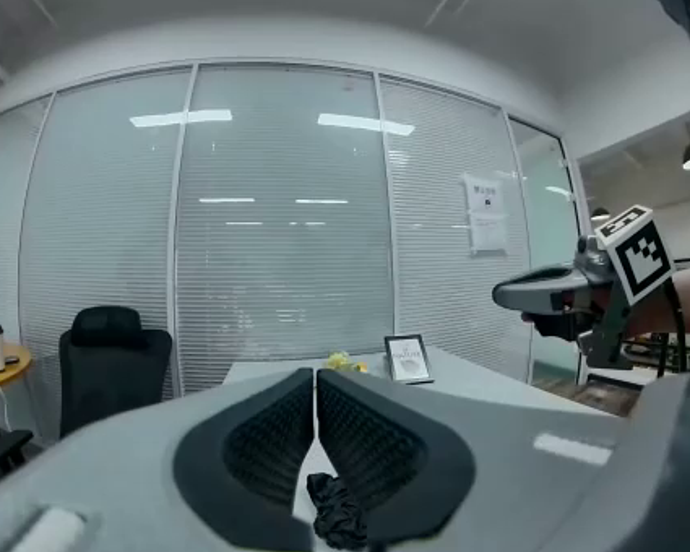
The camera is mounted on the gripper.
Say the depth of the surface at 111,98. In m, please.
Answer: Around 0.860 m
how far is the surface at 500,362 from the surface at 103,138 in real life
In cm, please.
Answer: Around 284.6 cm
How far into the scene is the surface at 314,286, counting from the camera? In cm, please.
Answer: Around 118.4 cm
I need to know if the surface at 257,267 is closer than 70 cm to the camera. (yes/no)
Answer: No
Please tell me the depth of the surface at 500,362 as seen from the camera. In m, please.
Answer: Around 1.503 m
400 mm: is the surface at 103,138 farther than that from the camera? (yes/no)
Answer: Yes
